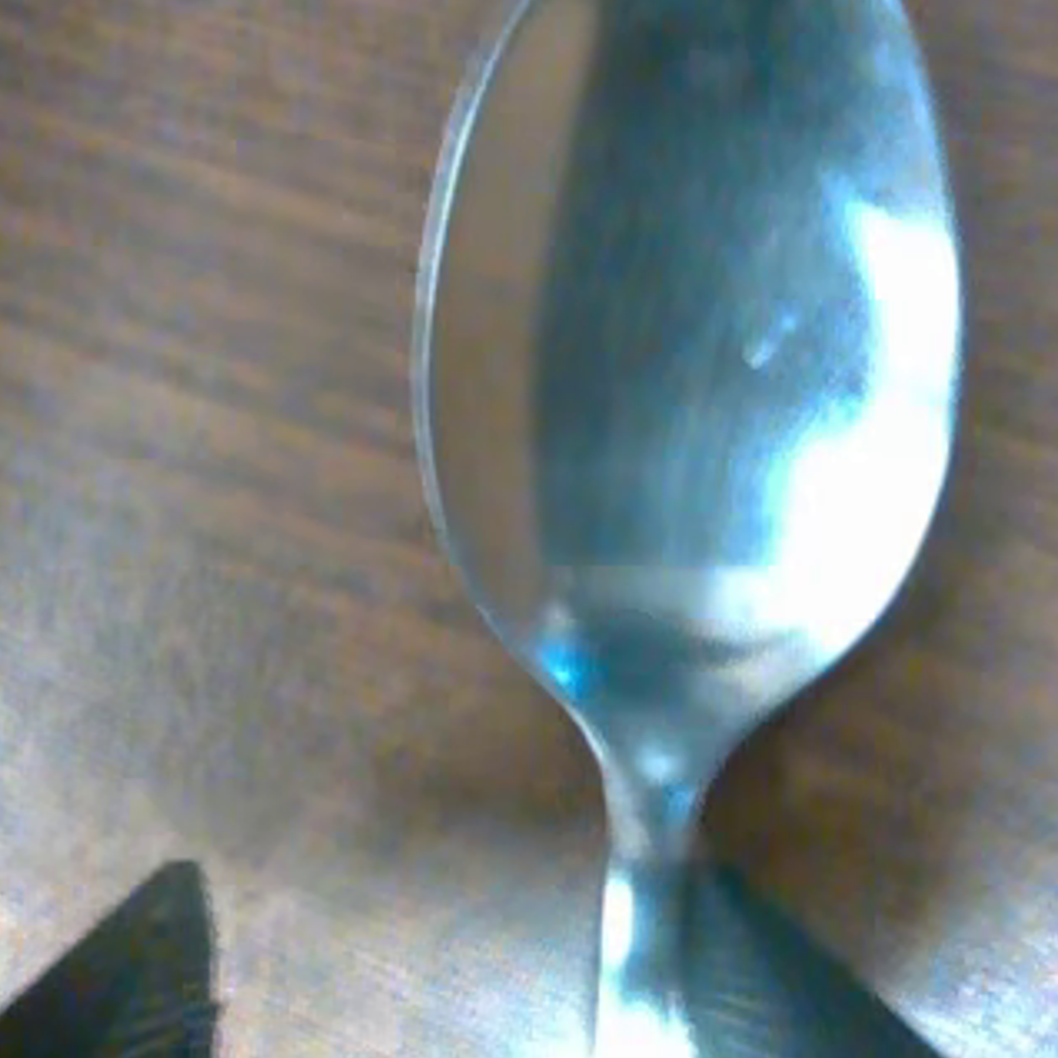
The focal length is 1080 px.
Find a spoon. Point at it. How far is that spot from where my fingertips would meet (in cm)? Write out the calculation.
Where the fingertips would meet: at (437, 918), depth ≈ 9.5 cm
Spoon: at (690, 314), depth ≈ 8.3 cm
Forward = object depth - fingertip depth = 8.3 - 9.5 = -1.2 cm
Right of the fingertips ≈ 1.9 cm
Down from the fingertips ≈ -5.1 cm
Total distance = sqrt(forward^2 + right^2 + down^2) = sqrt((-1.2)^2 + 1.9^2 + (-5.1)^2) = 5.6 cm
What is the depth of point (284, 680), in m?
0.104
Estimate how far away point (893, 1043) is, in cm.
6.3
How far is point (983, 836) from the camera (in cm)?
9.3
